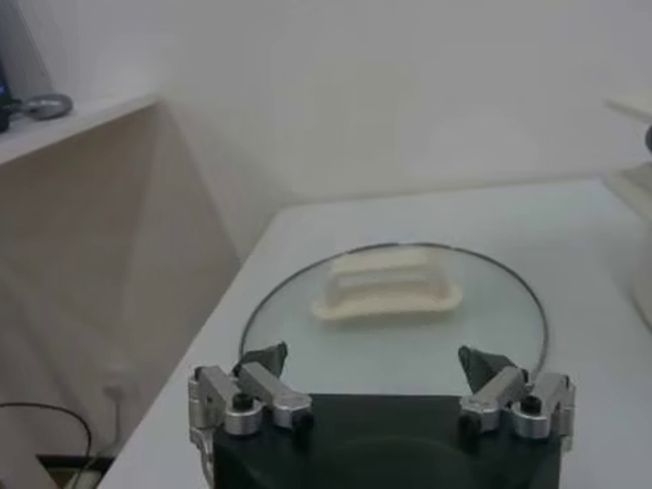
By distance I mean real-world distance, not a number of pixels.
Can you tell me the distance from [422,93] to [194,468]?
0.512 metres

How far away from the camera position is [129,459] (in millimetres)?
311

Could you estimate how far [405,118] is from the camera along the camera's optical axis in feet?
2.006

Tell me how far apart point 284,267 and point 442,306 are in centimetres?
21.5

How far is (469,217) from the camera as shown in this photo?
0.550 m

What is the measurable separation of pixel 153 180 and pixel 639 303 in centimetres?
68.6

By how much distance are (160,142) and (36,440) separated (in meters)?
0.936

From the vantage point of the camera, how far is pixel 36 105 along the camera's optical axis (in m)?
0.548

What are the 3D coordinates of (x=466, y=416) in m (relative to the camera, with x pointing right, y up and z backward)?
(0.048, -0.058, -0.144)

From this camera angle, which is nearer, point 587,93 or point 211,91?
point 587,93

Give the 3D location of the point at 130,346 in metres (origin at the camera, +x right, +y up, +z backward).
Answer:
(-0.403, -0.211, -0.930)

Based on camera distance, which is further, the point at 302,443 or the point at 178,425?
the point at 178,425

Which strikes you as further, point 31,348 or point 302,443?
point 31,348

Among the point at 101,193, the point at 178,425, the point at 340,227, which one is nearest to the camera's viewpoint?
the point at 178,425

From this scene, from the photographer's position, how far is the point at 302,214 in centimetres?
66.3

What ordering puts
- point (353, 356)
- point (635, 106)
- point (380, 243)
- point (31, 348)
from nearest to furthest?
point (635, 106) → point (353, 356) → point (380, 243) → point (31, 348)

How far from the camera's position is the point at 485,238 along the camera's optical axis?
0.496m

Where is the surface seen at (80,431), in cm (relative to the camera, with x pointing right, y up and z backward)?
(-60.3, -45.9, -110.6)

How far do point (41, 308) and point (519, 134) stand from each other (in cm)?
95.7

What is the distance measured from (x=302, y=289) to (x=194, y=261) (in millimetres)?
390

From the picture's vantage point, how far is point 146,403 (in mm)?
1007

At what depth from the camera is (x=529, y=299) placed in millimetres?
383

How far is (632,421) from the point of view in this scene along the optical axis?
0.258 m
